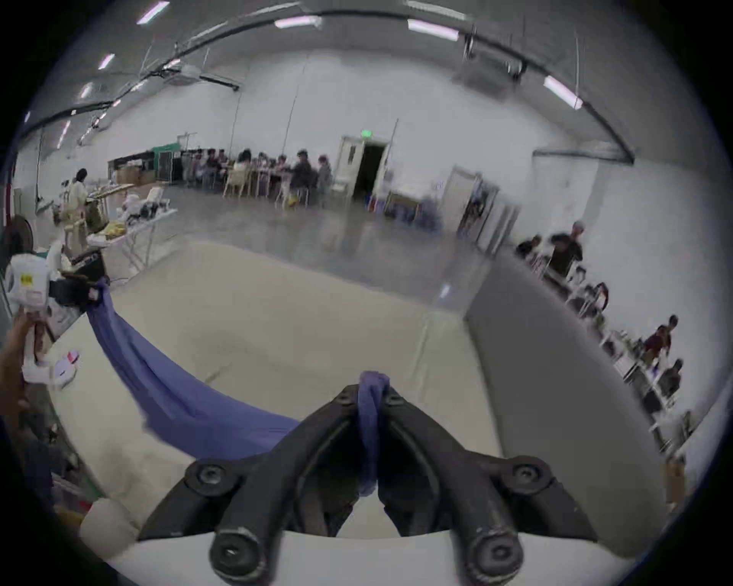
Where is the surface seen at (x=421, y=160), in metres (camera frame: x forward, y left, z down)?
(5.613, -1.661, -3.983)

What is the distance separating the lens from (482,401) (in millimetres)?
784

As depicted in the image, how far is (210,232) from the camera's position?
2540 millimetres

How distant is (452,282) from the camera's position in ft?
10.89

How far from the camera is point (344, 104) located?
4983 millimetres

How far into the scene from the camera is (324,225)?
3.95m

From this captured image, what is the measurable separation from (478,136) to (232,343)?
24.695ft

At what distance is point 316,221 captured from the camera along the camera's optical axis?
4077mm

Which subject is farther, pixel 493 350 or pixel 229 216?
pixel 229 216

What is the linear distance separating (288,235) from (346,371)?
283.6 centimetres

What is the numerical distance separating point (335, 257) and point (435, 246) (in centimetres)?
296.5

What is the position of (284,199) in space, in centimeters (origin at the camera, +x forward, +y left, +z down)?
(439.3, 183.6, -211.3)

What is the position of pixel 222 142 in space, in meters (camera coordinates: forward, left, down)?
(5.814, 5.567, -5.836)

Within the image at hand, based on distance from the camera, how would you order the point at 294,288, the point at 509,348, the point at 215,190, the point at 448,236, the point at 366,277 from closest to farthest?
1. the point at 509,348
2. the point at 294,288
3. the point at 366,277
4. the point at 215,190
5. the point at 448,236

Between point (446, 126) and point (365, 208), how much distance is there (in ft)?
12.05

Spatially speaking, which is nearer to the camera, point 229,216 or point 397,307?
point 397,307

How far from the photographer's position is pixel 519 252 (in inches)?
163.71

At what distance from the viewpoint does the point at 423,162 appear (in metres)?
5.62

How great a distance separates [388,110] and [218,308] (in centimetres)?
701.9

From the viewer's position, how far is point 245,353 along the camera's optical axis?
706 mm

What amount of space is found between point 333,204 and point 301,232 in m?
2.88

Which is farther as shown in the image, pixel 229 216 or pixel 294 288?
pixel 229 216

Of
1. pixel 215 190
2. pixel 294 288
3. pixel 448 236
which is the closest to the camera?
pixel 294 288
